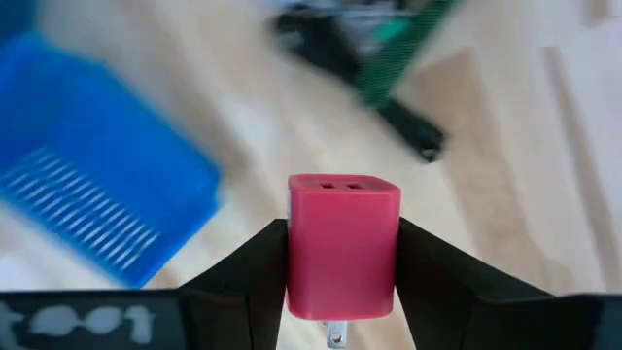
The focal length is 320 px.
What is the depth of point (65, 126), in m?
0.255
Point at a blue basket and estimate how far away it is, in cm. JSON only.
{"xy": [104, 175], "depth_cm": 26.7}
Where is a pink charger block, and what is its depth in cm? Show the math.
Pixel: (344, 205)
Endpoints: (289, 247), (396, 248)
Size in the image = sqrt((396 - 289)^2 + (248 - 247)^2) = 107 px
Real size: about 3.1 cm
Depth = focal length * real size / size in the image = 320 * 3.1 / 107 = 9.3 cm
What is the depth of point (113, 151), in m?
0.261
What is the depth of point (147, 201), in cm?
27.4
